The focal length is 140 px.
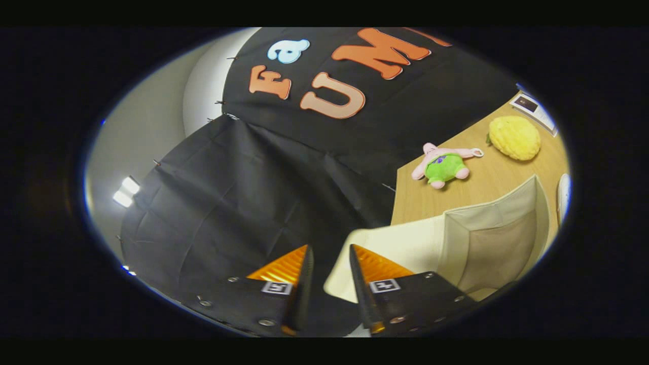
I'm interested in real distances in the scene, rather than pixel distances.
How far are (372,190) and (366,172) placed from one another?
0.385 feet

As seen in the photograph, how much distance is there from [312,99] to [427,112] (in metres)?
0.52

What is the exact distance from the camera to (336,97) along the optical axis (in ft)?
1.81

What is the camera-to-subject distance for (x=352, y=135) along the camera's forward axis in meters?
0.67

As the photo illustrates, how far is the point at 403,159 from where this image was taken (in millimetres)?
646

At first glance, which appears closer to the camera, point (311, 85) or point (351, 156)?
point (311, 85)

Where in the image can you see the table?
(487,177)

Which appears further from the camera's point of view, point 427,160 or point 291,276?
point 427,160

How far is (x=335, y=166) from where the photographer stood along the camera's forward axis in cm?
80.3

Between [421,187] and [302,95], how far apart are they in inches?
25.33

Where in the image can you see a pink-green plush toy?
(443, 165)

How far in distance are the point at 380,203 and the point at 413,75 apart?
2.277 ft

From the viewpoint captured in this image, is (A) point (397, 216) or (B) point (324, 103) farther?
(B) point (324, 103)

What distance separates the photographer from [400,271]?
0.270 ft

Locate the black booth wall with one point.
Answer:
[243, 192]

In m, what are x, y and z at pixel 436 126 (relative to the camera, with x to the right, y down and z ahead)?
(0.498, -0.232, 0.432)

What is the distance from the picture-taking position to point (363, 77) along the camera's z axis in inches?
17.42

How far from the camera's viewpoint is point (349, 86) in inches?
19.51

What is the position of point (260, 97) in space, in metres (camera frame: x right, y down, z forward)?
(-0.321, -0.449, 0.618)

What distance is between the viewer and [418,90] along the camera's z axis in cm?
37.5
